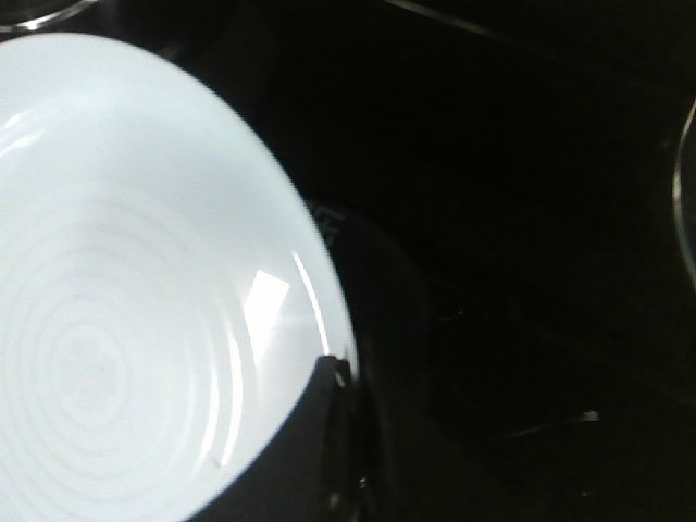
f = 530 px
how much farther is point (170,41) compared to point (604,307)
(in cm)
approximately 6.6 centimeters

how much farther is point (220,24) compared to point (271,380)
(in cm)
approximately 10.7 centimeters

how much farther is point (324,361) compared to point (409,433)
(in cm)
approximately 2.7 centimeters

